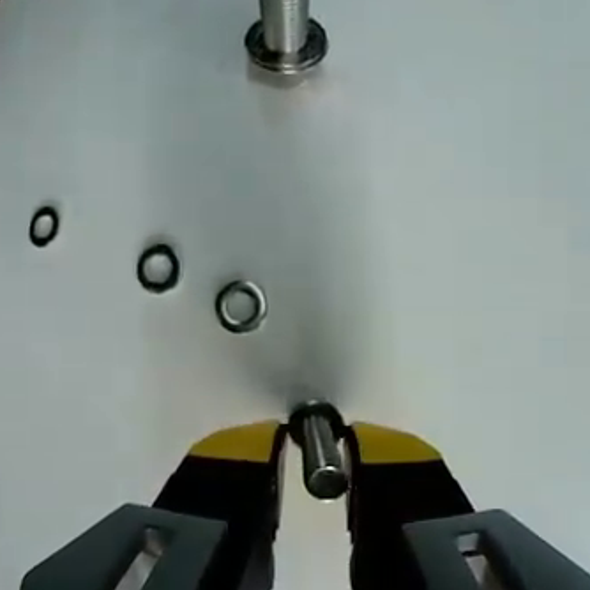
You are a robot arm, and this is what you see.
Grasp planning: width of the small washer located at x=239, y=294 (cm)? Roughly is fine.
approximately 2cm

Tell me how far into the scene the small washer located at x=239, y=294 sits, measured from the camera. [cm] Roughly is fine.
approximately 13cm

